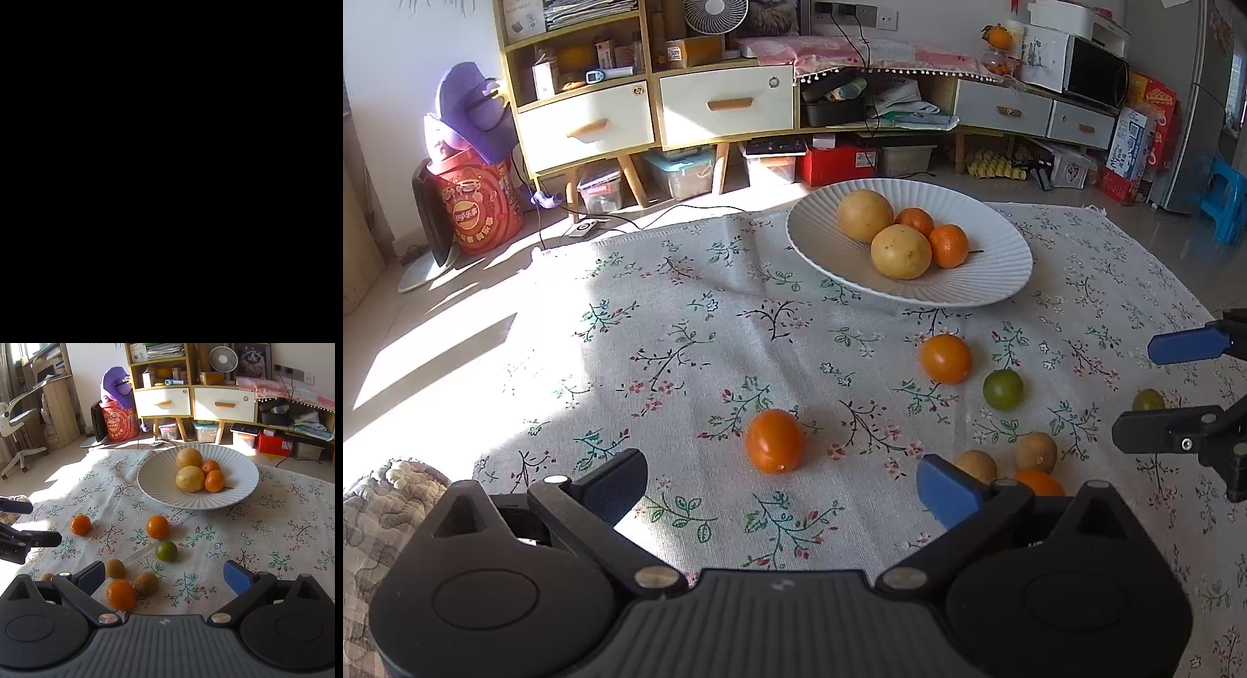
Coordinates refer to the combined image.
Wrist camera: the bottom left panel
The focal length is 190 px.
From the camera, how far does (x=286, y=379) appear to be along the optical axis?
2.719 ft

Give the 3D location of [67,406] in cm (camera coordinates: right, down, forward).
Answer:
(-98.7, -104.7, 151.3)

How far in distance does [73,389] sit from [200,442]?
1.387 metres

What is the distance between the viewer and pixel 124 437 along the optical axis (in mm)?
1412

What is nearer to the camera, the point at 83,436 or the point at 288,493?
the point at 288,493

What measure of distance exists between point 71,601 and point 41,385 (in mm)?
1919

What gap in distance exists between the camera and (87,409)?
1.575m

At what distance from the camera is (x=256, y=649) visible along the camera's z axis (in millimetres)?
38

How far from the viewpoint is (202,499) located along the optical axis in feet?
0.976

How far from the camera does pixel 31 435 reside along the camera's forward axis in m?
1.605

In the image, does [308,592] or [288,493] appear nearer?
[308,592]

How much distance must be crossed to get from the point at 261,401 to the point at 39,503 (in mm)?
1148

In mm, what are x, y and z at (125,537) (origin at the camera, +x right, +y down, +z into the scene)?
(-63, 40, 279)

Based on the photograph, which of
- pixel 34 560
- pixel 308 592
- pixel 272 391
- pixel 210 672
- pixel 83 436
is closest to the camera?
pixel 210 672

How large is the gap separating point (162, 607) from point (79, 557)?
144mm

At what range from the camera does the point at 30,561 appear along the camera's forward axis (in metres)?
0.251

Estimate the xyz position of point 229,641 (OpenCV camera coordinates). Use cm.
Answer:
(1.8, 3.8, 4.4)

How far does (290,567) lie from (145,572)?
187mm

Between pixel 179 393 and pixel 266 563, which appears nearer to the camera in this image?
pixel 266 563

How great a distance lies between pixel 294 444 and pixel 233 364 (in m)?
0.627

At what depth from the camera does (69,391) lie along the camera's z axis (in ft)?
4.866

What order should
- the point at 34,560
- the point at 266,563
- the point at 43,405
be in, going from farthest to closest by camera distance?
the point at 43,405
the point at 34,560
the point at 266,563

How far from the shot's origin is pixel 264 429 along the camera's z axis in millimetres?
1007
